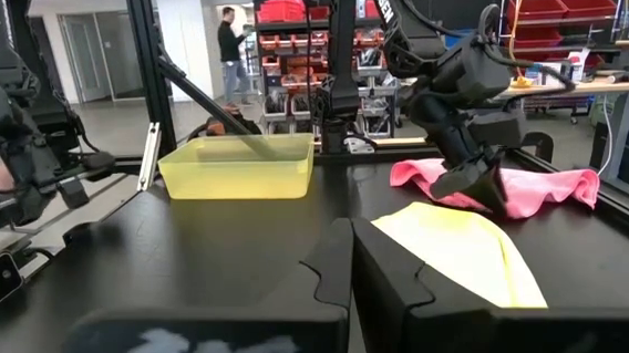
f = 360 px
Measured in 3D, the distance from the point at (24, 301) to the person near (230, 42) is 4.31 m.
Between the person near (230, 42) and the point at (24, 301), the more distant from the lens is the person near (230, 42).
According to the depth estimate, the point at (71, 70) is 4.30 m from the camera.
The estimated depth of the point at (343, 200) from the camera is 0.57 m.
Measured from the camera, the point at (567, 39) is 3.45 m away.
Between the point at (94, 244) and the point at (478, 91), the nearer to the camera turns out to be the point at (478, 91).
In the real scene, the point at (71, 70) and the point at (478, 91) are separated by 5.14 m, point to point.
